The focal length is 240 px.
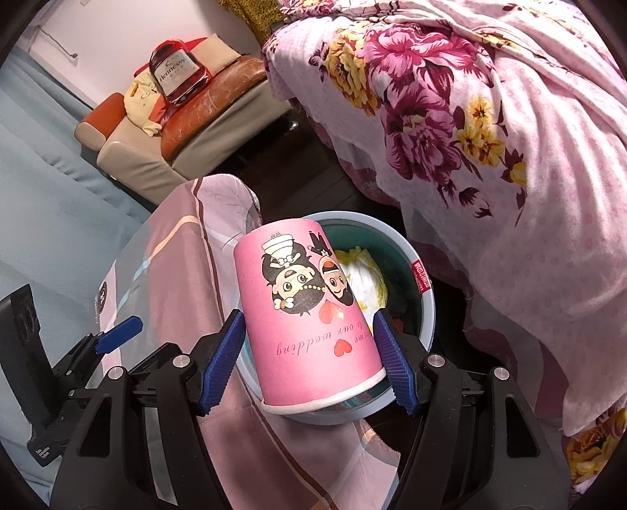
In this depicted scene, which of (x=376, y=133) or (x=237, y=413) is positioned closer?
(x=237, y=413)

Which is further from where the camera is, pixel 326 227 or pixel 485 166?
pixel 326 227

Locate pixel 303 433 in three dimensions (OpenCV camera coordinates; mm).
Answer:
(-7, 217, 233)

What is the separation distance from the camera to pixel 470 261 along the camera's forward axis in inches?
8.72

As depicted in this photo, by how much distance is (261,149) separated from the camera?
4.034 feet

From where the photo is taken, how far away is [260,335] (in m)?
0.099

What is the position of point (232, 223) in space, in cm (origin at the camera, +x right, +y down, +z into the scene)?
(-15.2, -5.9, 45.8)

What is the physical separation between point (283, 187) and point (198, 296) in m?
0.870

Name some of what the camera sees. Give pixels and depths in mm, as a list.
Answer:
- bin (429, 306): 194 mm
- pink paper cup (306, 314): 94 mm

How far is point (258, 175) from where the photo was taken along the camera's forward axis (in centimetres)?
116.5

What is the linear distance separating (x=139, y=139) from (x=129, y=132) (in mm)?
79

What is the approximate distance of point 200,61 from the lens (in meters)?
0.914

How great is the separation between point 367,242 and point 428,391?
230 millimetres

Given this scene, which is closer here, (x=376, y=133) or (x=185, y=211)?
(x=376, y=133)

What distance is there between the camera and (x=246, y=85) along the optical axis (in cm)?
84.1

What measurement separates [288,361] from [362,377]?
30 mm

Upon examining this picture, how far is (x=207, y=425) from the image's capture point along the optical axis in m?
0.185

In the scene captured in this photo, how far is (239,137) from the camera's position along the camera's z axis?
102.3 cm
